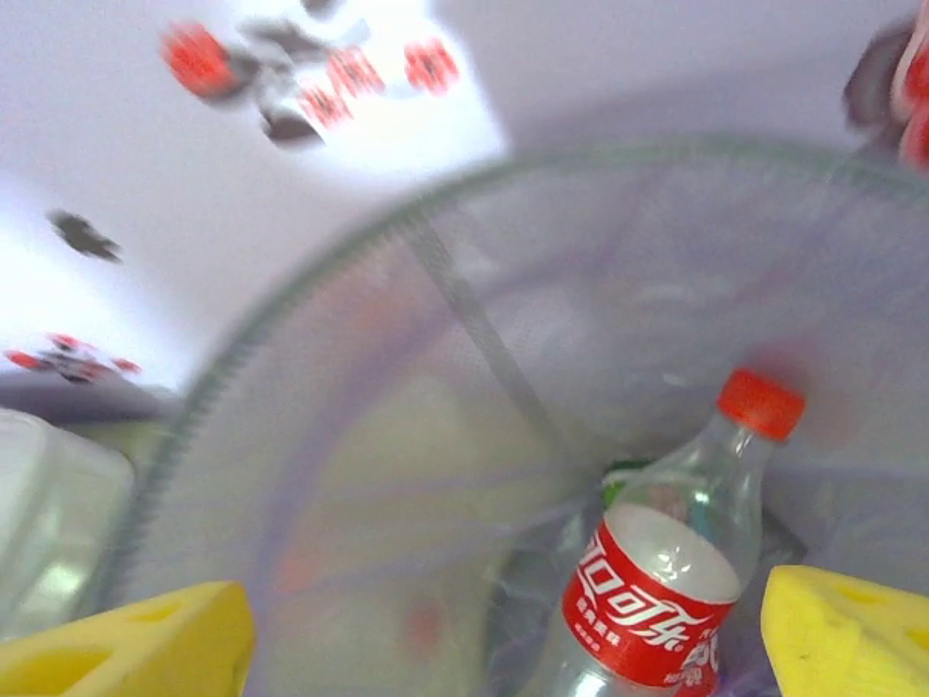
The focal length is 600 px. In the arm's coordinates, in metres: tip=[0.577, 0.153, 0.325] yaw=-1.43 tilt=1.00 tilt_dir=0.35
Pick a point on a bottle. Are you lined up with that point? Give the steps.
Bottle: pixel (668, 562)
Going straight down, the gripper lands at: (640, 668)
Gap right in the image ≈ 0.017 m
Gap up in the image ≈ 0.036 m
Image right, in the arm's axes = (cos(yaw), sin(yaw)) = (cos(-1.43), sin(-1.43)) = (0.140, -0.990)
Image up, in the arm's axes = (-sin(yaw), cos(yaw)) = (0.990, 0.140)
Move = gap right × image right + gap up × image up = 0.017 × (0.140, -0.990) + 0.036 × (0.990, 0.140) = (0.038, -0.012) m
Goal = tip + move = (0.577, 0.153) + (0.038, -0.012) = (0.615, 0.141) m
Length of the move = √(0.038² + (-0.012)²) = 0.040 m
Lined up (within 0.02 m)? 0.040 ≥ 0.02, so no
